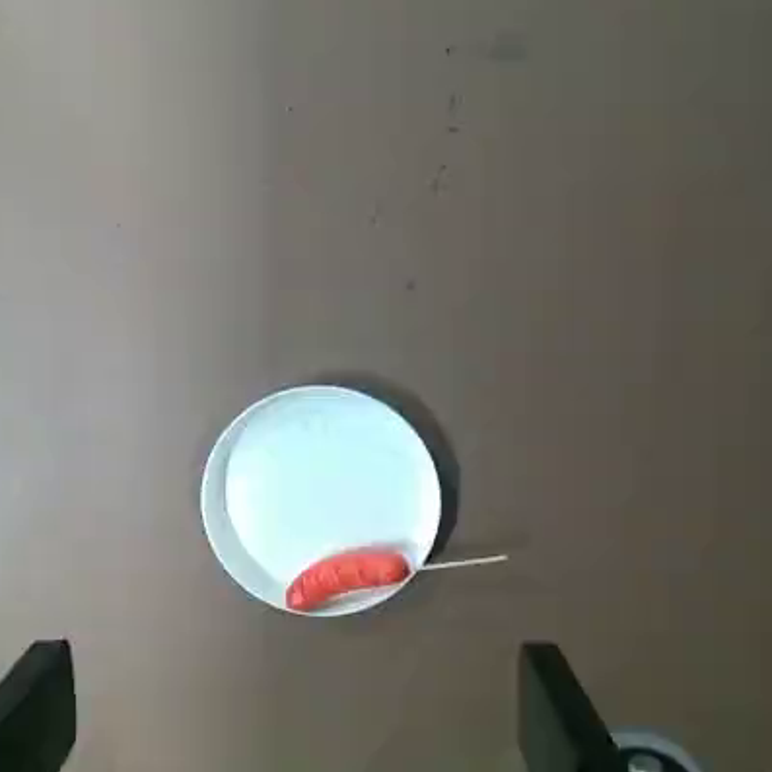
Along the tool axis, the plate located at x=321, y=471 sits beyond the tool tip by 43 cm.
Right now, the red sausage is 43 cm from the gripper tips.
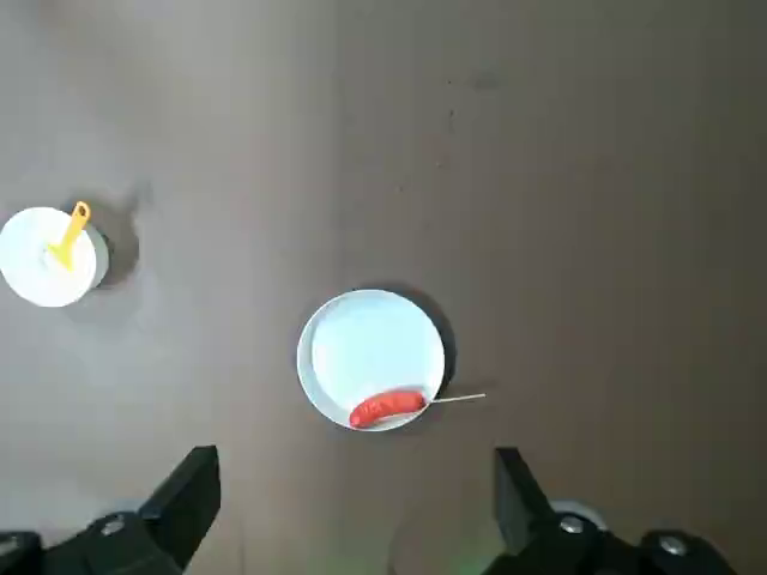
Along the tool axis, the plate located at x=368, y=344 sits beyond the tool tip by 43 cm.
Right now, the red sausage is 43 cm from the gripper tips.
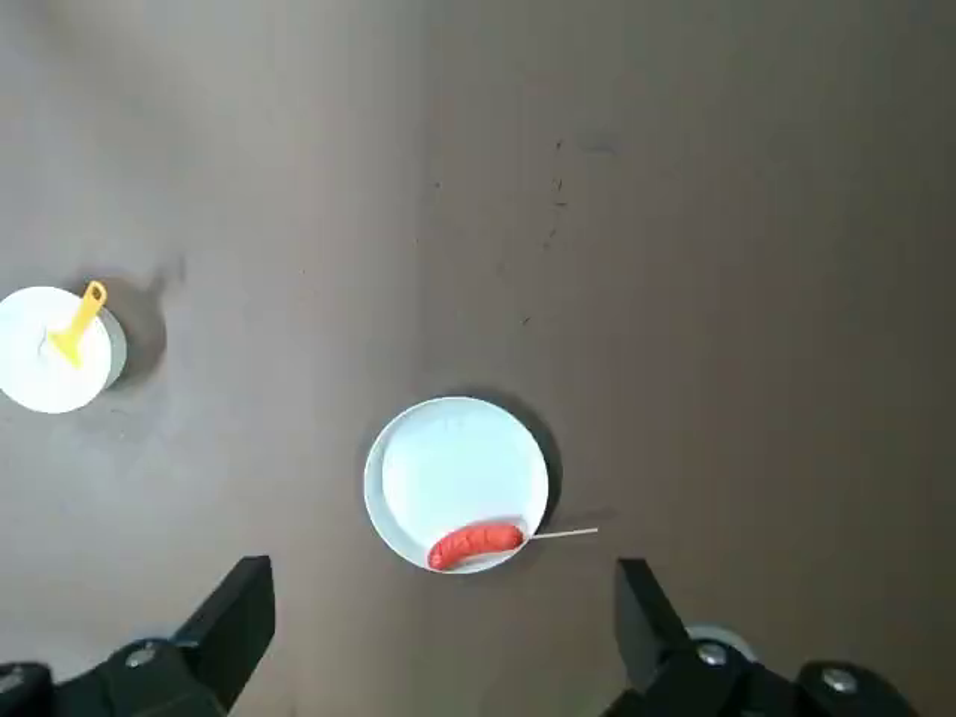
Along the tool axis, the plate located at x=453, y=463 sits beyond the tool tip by 42 cm.
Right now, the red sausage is 43 cm from the gripper tips.
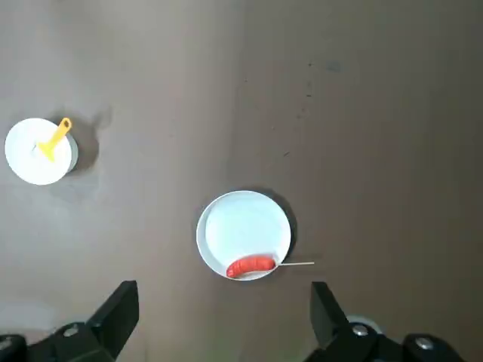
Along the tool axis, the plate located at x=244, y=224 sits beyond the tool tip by 42 cm.
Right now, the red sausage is 43 cm from the gripper tips.
